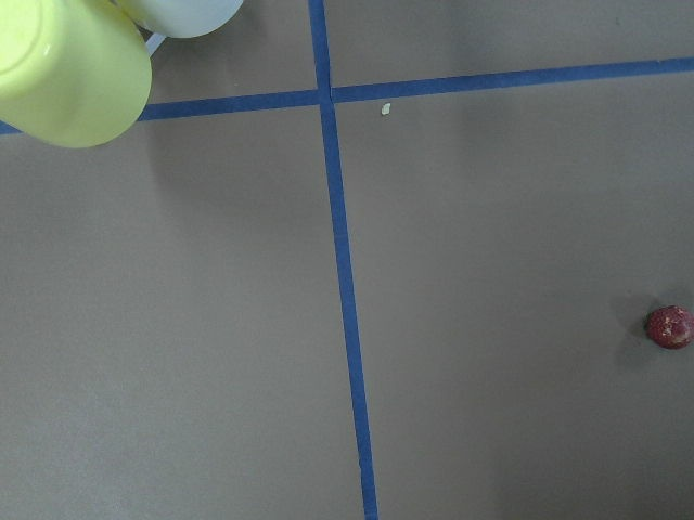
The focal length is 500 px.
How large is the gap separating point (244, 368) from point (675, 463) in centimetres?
33.9

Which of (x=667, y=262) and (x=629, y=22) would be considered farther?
(x=667, y=262)

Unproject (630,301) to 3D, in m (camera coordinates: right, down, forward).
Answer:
(0.208, 0.029, 0.371)

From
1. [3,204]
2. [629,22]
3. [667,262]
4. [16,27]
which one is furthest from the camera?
[667,262]

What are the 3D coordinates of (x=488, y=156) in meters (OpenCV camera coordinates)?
(0.098, -0.074, 0.350)

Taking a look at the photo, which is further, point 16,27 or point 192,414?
point 192,414

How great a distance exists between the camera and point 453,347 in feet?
1.193

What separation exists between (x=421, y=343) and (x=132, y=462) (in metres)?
0.219

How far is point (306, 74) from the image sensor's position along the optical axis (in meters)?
0.333

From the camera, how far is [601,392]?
37.8 cm

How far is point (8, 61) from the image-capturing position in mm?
169

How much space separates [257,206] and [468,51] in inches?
6.96

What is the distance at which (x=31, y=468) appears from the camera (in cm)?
34.7

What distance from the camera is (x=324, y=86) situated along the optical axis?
1.098 feet

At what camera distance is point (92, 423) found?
347 mm

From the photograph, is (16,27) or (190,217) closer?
(16,27)

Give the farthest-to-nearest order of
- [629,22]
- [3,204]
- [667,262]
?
[667,262] > [629,22] > [3,204]

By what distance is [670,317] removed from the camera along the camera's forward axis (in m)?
0.351

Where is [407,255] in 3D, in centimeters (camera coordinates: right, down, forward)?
(4.2, -0.6, 35.3)

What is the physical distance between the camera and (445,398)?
1.206 feet

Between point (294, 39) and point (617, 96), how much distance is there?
0.744 ft

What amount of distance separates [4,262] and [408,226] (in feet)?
0.882

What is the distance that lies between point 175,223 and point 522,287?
246 mm
